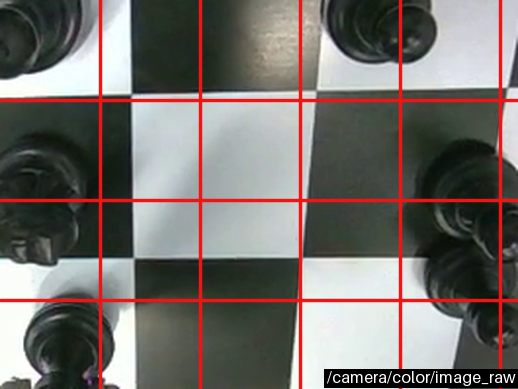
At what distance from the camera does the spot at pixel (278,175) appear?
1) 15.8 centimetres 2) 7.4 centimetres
1) 15.8 centimetres
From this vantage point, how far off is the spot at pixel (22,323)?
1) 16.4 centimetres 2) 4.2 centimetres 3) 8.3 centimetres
1) 16.4 centimetres
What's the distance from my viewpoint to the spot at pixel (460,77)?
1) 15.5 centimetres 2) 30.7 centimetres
1) 15.5 centimetres
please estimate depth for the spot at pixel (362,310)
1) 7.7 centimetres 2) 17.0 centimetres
2) 17.0 centimetres
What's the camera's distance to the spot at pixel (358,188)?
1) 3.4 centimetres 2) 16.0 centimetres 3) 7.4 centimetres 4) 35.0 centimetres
2) 16.0 centimetres
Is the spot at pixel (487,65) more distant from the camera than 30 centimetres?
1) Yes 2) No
2) No
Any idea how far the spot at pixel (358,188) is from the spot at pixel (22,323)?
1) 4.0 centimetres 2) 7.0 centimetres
2) 7.0 centimetres
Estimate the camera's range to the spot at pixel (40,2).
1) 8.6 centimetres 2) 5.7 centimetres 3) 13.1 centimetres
3) 13.1 centimetres
